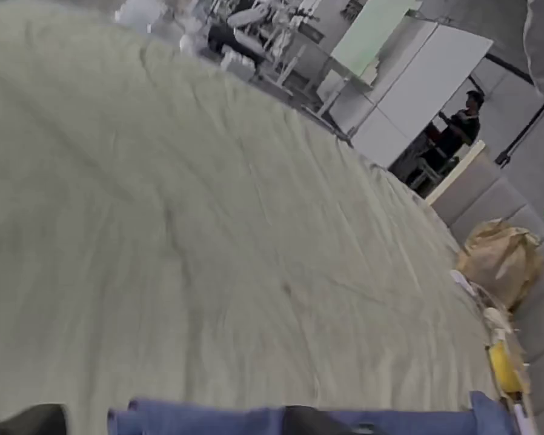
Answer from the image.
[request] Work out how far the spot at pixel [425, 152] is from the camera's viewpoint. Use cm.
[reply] 413.6 cm
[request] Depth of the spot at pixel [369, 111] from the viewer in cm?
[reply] 375.6 cm
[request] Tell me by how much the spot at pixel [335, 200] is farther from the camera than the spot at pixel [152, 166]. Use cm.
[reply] 30.8 cm
